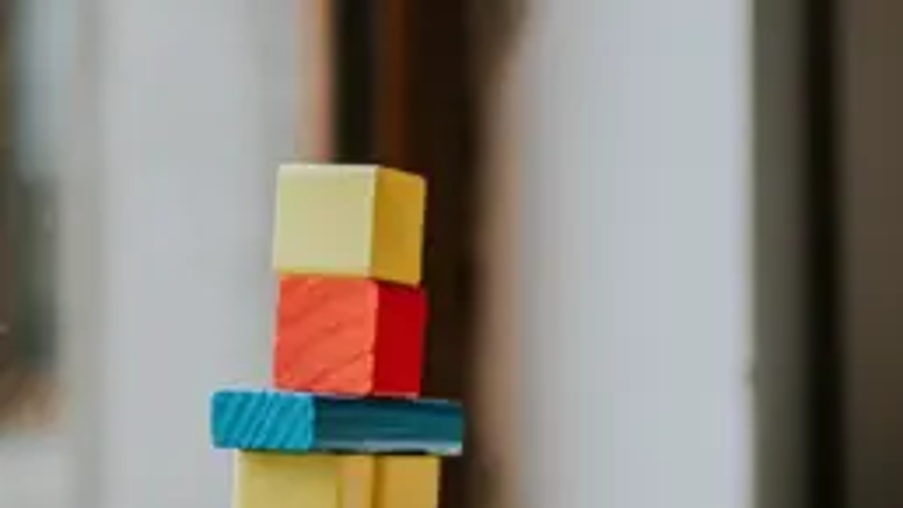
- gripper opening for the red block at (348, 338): 0.027 m
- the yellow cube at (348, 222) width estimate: 0.025 m
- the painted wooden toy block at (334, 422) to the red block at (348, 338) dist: 0.021 m
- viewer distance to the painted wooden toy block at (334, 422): 0.861 m
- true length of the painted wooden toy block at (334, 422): 0.058 m
